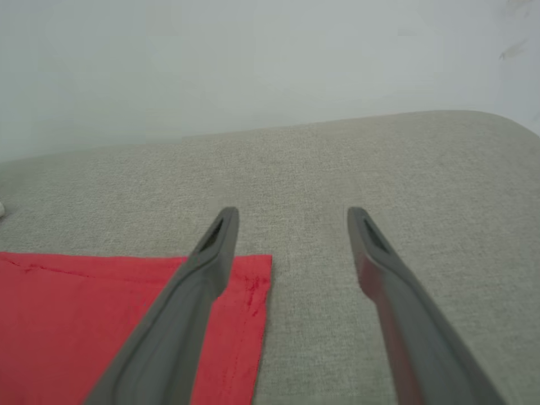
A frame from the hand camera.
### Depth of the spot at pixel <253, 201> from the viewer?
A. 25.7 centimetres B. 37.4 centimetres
A.

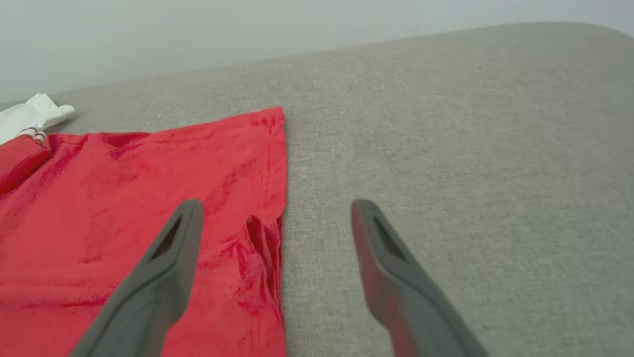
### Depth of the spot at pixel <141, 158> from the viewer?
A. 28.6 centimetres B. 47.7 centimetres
A.

